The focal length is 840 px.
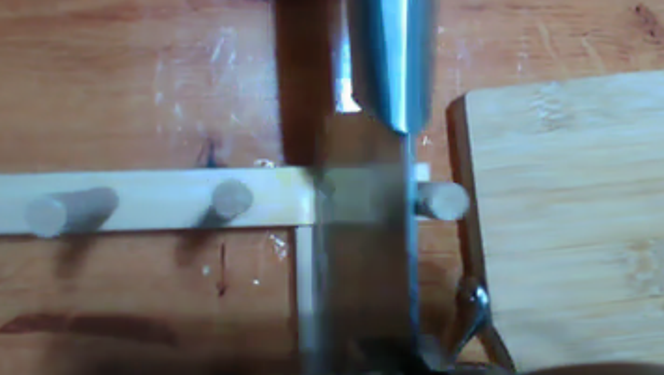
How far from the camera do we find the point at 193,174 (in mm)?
275

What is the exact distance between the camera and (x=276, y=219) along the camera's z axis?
0.277 m

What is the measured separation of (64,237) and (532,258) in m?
0.157

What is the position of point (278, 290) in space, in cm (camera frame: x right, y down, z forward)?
(-1.8, 3.6, 29.3)

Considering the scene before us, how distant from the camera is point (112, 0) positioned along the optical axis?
0.288 metres

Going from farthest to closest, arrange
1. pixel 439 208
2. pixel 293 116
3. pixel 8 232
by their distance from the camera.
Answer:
1. pixel 293 116
2. pixel 8 232
3. pixel 439 208

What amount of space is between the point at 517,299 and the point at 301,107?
0.316 ft

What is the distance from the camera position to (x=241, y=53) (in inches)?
11.54

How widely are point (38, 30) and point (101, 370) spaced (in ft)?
0.392

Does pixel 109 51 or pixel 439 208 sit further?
pixel 109 51

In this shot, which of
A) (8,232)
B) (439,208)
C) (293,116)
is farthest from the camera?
(293,116)

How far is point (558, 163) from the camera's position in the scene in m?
0.286

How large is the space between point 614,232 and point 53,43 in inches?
7.85

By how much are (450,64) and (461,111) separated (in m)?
0.024

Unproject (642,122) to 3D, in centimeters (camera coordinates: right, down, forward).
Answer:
(10.2, -2.2, 29.0)

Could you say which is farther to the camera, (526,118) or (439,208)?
(526,118)

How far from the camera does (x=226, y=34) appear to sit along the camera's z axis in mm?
293

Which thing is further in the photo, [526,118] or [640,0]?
[640,0]

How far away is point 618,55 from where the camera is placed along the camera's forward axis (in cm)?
30.8

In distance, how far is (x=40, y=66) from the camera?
28.4 cm

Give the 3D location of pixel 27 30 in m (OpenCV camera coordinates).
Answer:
(-0.106, -0.054, 0.284)

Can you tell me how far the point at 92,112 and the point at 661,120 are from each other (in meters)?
0.191

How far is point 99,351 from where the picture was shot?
28.5 cm
